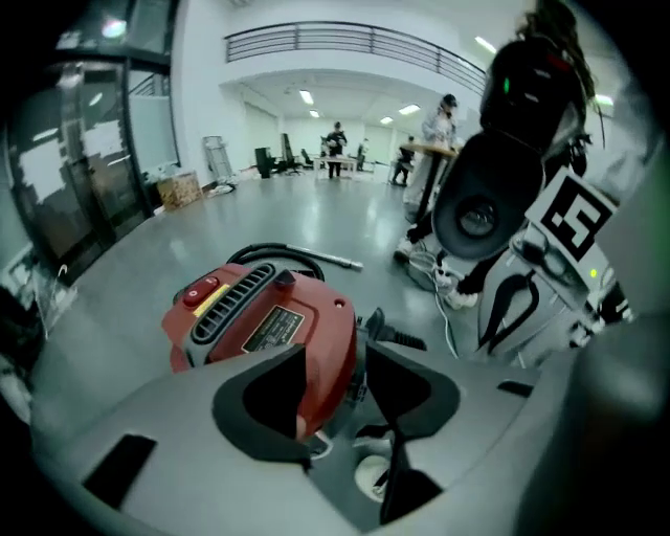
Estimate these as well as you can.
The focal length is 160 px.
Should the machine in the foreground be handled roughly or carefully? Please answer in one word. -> Carefully.
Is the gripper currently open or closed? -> The gripper is open.
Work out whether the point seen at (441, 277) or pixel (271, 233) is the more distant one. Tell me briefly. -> Pixel (271, 233) is further away.
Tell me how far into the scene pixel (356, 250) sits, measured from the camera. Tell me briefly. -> 1.07m from the camera.
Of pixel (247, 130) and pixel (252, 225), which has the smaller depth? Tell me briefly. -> I'd say pixel (252, 225).
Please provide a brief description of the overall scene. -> The photo shows a spacious indoor hall with a smooth grey floor, white walls and a railed balcony above. A red machine sits in the foreground just beyond the gripper, and several people are visible farther back. Glass doors stand on the left, and a white panel with a black-and-white marker pattern is on the right.
